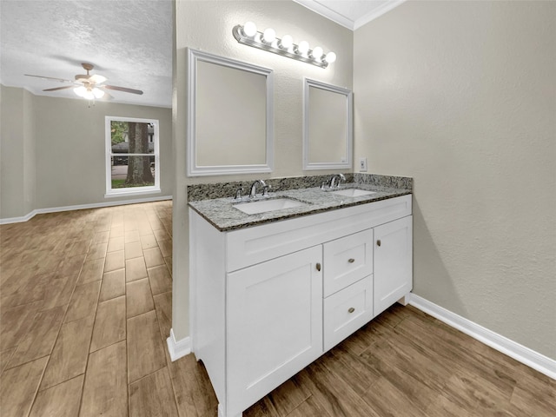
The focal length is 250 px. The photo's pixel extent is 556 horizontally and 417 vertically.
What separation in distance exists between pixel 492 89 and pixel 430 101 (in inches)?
13.6

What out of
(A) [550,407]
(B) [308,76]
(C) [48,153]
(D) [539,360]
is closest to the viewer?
(A) [550,407]

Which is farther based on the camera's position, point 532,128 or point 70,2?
point 70,2

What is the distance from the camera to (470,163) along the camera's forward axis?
61.8 inches

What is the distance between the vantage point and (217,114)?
155cm

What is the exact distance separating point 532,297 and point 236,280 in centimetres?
165

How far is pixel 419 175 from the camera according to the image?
72.9 inches

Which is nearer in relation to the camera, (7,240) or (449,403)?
(449,403)

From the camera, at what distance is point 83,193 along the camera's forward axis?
17.3 feet

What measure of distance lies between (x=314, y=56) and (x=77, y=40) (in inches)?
103

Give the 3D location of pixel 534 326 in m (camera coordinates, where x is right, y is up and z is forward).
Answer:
(1.44, -0.66, 1.39)

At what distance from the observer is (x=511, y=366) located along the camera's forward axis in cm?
138

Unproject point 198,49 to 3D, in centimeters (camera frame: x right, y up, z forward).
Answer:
(-46, 91, 142)

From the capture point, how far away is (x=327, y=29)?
2.05 metres

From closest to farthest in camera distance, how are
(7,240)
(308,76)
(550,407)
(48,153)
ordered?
1. (550,407)
2. (308,76)
3. (7,240)
4. (48,153)

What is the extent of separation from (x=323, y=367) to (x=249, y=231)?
94 cm

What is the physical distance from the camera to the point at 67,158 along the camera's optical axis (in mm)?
5023

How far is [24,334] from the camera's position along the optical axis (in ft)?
5.24

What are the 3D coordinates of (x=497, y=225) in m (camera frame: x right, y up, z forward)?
(1.32, -0.10, 1.49)

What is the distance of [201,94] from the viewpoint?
1466mm

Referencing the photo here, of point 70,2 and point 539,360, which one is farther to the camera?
point 70,2

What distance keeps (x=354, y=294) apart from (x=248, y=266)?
783 millimetres

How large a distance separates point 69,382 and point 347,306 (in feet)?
5.02
